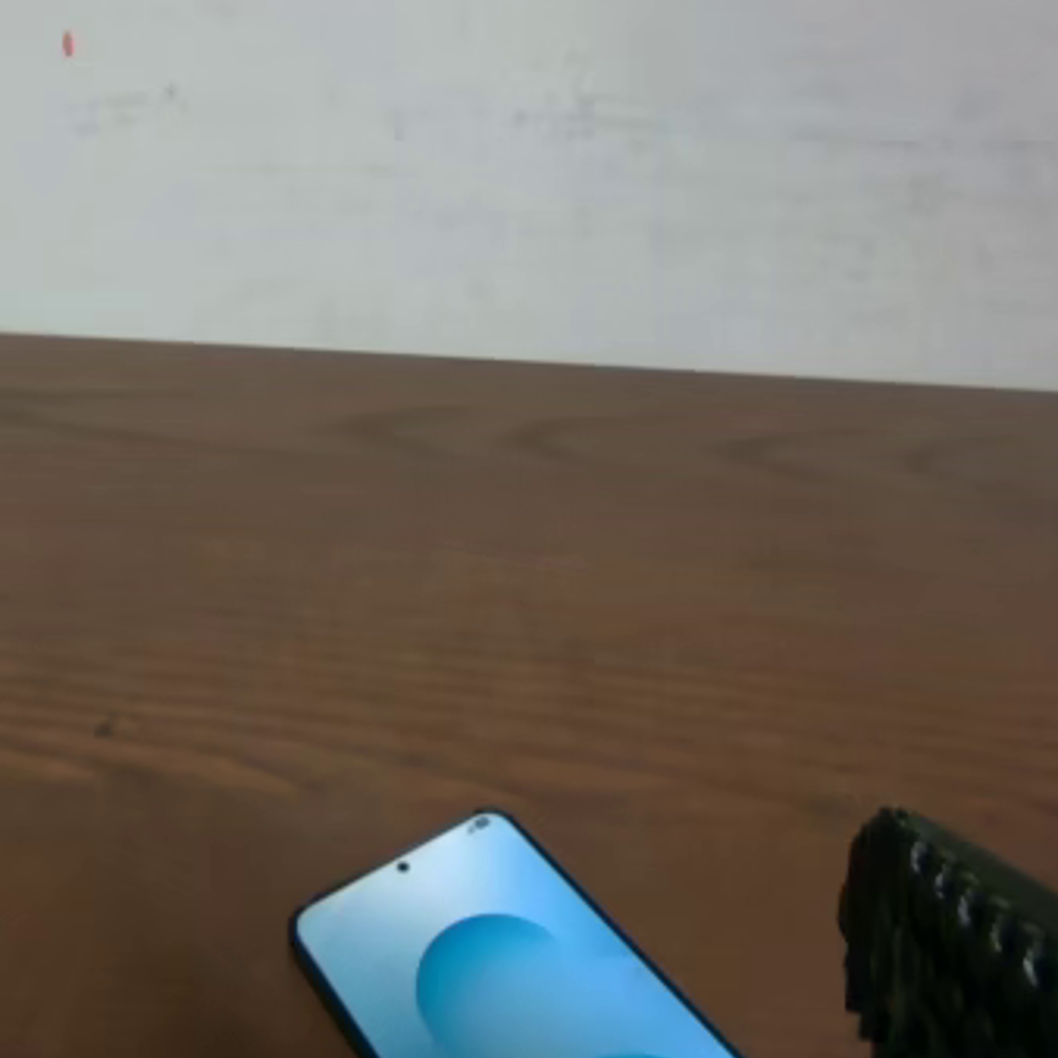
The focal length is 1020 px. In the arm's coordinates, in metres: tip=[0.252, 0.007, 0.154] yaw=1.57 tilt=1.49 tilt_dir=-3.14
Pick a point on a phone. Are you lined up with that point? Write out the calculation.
Phone: at (474, 971)
Going straight down, the gripper lands: below the picture
Gap right in the picture ≈ 0.026 m
Gap up in the picture ≈ 0.096 m
Picture right, in the arm's axes = (cos(yaw), sin(yaw)) = (cos(1.57), sin(1.57)) = (0.001, 1.000)
Picture up, in the arm's axes = (-sin(yaw), cos(yaw)) = (-1.000, 0.001)
Move = gap right * picture right + gap up * picture up = 0.026 * (0.001, 1.000) + 0.096 * (-1.000, 0.001) = (-0.096, 0.026) m
Goal = tip + move = (0.252, 0.007) + (-0.096, 0.026) = (0.156, 0.033) m
Length of the move = sqrt((-0.096)^2 + 0.026^2) = 0.099 m
Lined up (within 0.02 m)? 0.099 >= 0.02, so no
